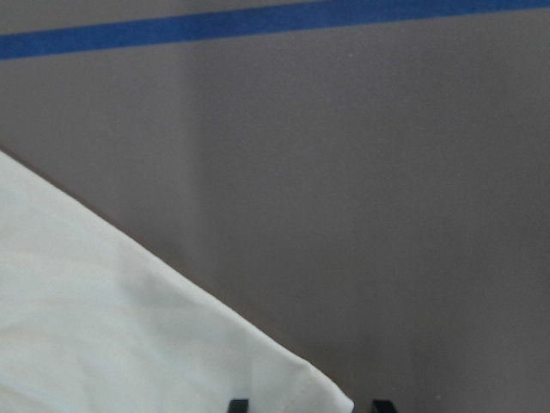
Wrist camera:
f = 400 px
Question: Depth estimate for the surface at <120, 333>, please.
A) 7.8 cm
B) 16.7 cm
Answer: B

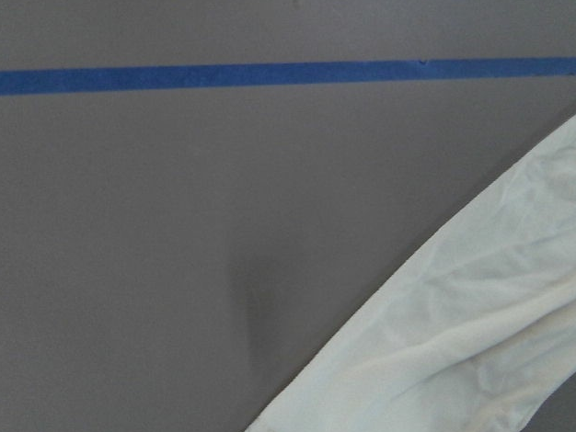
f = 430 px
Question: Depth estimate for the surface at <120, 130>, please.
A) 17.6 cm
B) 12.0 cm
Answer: A

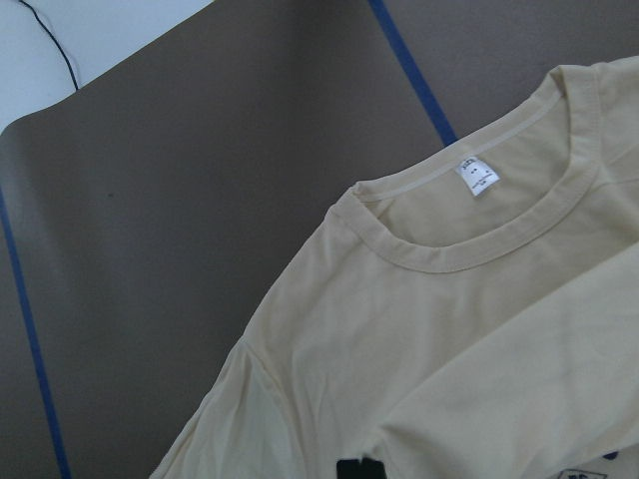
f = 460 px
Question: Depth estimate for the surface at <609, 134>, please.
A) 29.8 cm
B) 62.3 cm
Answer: A

